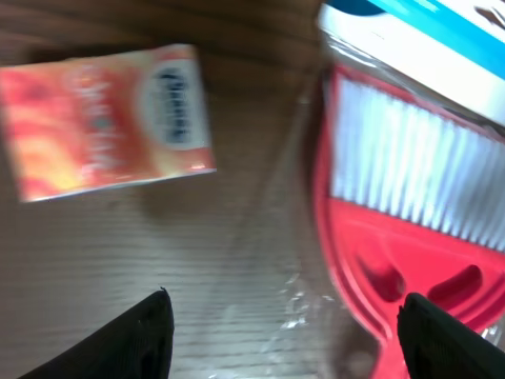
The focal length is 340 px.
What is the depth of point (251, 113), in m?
0.173
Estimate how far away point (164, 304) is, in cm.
9.0
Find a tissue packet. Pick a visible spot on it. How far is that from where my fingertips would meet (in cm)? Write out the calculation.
Where the fingertips would meet: at (283, 311), depth ≈ 9.5 cm
Tissue packet: at (100, 120), depth ≈ 13.1 cm
Forward = object depth − fingertip depth = 13.1 − 9.5 = 3.6 cm
Right of the fingertips ≈ -7.1 cm
Down from the fingertips ≈ -6.0 cm
Distance = √(forward² + right² + down²) = √(3.6² + (-7.1)² + (-6.0)²) = 10.0 cm
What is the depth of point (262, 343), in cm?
18.6
